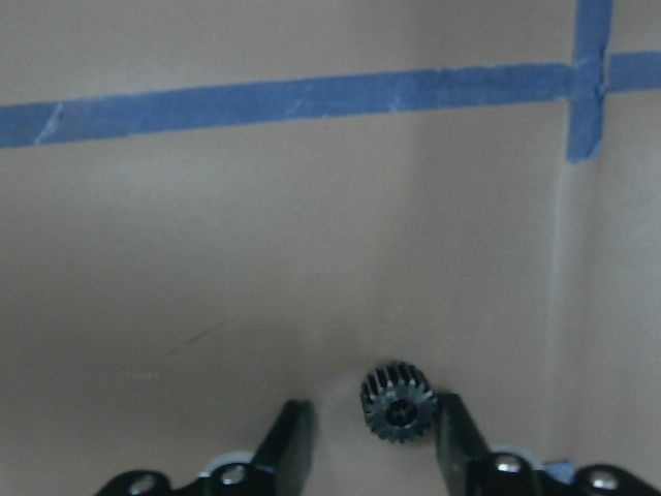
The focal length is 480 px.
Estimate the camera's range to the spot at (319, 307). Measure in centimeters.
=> 14.0 centimeters
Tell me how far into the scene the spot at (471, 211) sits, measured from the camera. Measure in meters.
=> 0.135 meters
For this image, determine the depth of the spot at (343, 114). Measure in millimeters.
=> 125 millimeters
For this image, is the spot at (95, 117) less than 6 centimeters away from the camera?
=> no
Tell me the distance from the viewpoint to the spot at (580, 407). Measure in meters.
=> 0.157 meters
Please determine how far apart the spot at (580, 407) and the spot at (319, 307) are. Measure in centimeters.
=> 9.4 centimeters
